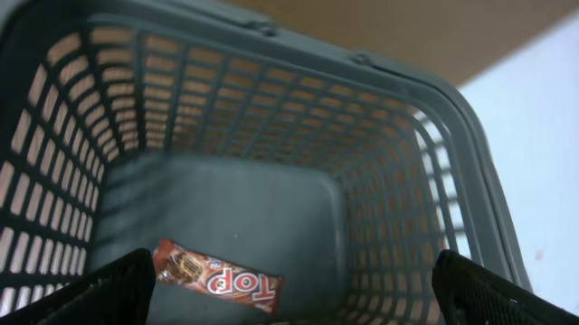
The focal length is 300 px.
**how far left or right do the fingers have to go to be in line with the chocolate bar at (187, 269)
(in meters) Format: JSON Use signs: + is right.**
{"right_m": -0.130}

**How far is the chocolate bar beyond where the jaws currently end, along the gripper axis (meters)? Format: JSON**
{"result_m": 0.199}

